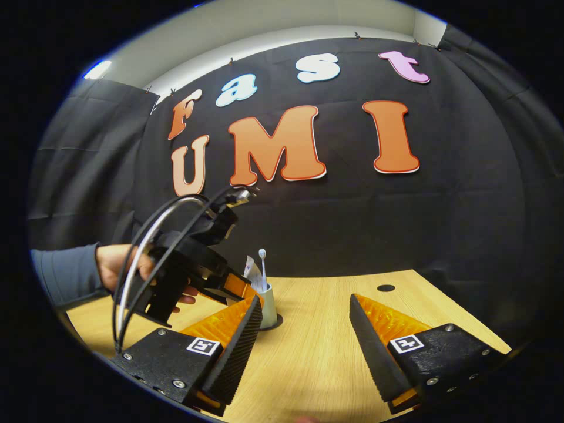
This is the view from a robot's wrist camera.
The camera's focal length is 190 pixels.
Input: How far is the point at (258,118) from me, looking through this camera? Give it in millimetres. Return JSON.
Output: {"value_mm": 578}
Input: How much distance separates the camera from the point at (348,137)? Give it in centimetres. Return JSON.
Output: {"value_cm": 49.1}
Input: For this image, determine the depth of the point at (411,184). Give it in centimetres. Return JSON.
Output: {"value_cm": 44.6}
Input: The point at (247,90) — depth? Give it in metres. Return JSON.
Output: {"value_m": 0.593}
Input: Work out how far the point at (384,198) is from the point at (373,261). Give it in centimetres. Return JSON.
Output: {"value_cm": 22.7}
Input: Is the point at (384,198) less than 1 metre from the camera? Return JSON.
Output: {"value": true}
